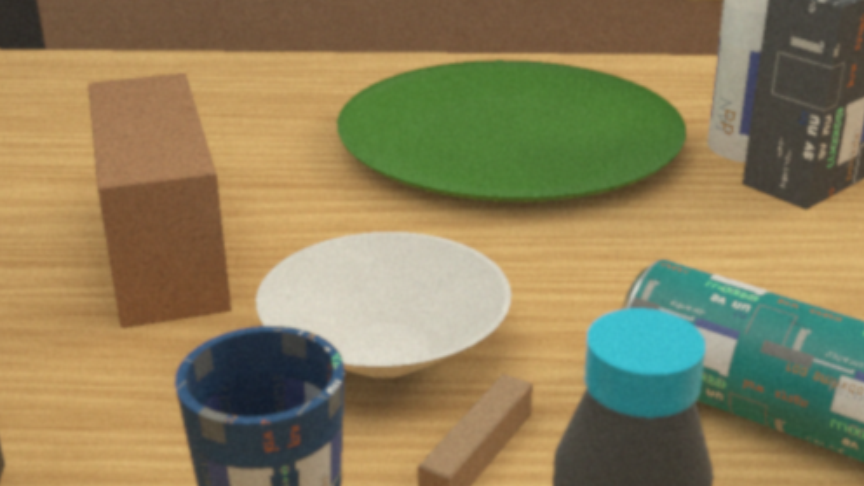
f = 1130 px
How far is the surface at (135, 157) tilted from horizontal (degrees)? 0 degrees.
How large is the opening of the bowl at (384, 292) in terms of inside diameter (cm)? 10.8 cm.
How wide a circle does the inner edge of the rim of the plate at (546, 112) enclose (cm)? 21.8 cm.
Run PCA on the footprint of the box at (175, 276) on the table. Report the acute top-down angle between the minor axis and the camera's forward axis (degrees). 73 degrees.
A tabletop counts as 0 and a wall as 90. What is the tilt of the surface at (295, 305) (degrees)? 42 degrees.
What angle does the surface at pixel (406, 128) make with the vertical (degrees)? 88 degrees.
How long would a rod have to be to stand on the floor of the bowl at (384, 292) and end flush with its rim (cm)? 3.0 cm.
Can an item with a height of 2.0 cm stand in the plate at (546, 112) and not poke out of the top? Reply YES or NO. NO.
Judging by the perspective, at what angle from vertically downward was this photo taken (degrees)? 61 degrees.
